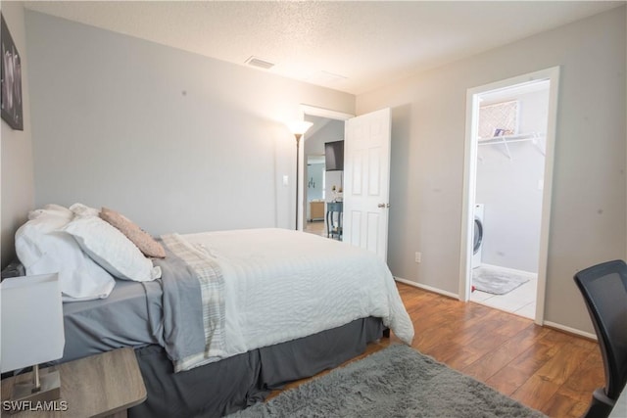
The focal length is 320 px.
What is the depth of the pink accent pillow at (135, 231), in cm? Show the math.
Opposite edges: (101, 207), (163, 258)
Actual size ≈ 47.1 cm
Apparent size = √((163 − 101)² + (258 − 207)²) = 80 px
Depth = focal length × actual size / apparent size = 320 × 47.1 / 80 = 188.4 cm
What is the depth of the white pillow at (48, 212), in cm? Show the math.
Opposite edges: (28, 213), (72, 213)
Actual size ≈ 26.2 cm
Apparent size = 72 − 28 = 44 px
Depth = focal length × actual size / apparent size = 320 × 26.2 / 44 = 190.5 cm
